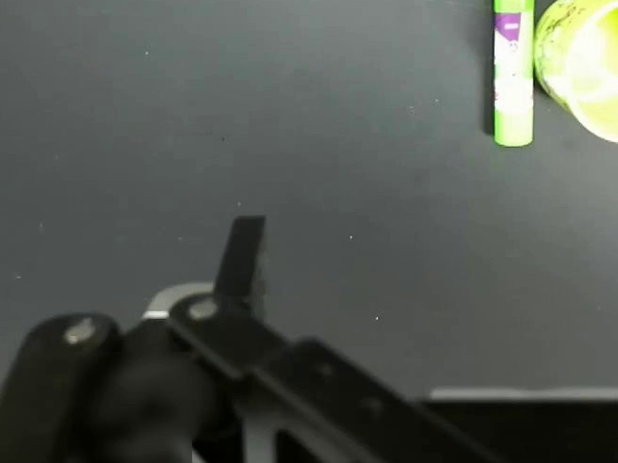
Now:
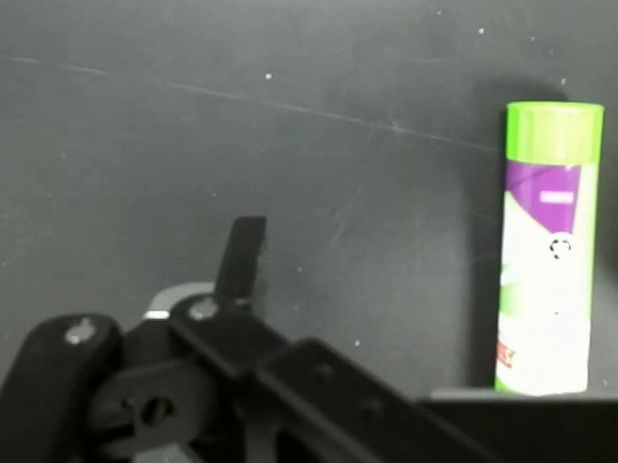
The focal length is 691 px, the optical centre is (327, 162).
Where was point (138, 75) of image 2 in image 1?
out of view
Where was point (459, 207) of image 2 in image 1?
[480, 35]
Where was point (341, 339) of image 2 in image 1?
[430, 99]
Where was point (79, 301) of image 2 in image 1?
[313, 91]
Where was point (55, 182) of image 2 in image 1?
[300, 39]
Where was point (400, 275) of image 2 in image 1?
[455, 68]
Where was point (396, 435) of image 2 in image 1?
on the gripper
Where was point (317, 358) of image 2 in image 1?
on the gripper
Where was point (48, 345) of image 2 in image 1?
on the gripper
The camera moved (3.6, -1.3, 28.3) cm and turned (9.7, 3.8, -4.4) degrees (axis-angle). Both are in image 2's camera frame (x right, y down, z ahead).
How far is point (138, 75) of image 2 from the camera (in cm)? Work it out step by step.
In image 1: out of view, so can't triangulate
Estimated depth ≈ 21.2 cm
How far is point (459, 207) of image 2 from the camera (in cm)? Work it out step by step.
In image 1: (480, 35)
Lens distortion: small
With the camera's turn undone = (480, 35) rotated by (-9.7, -3.8, 4.4) degrees = (435, 164)
Parallax in y = 164 - 207 = -43 px
Pixels from centre = 164 - 162 = 2 px
Depth = (focal length * move down - pixels from centre * move ahead) / parallax = (691 * (-1.3) - 2 * 28.3) / (-43) = (-898.3 - 56.6) / (-43) = -954.9 / (-43) = 22.2 cm
